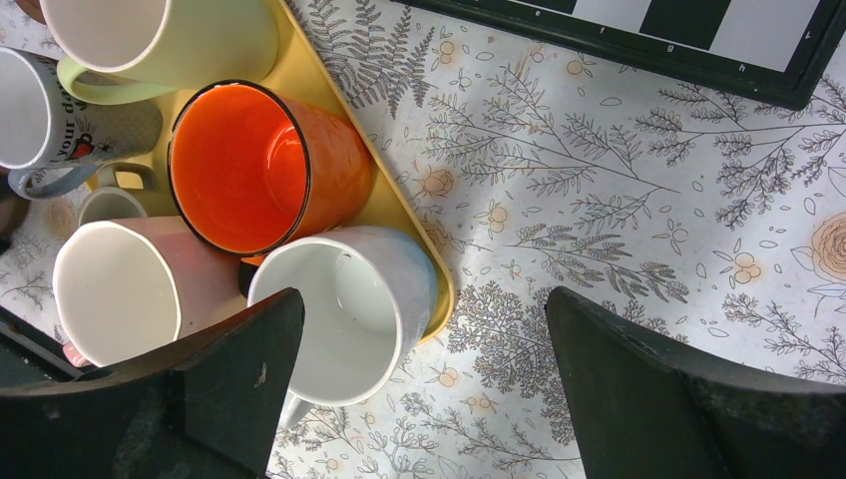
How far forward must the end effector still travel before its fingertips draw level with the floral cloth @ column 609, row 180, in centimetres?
The floral cloth @ column 609, row 180: 11.2 centimetres.
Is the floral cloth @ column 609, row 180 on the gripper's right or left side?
Pretty sure it's right.
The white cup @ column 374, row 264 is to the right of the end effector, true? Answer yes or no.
no
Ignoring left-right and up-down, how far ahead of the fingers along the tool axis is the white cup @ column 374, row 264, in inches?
1.6 inches more.
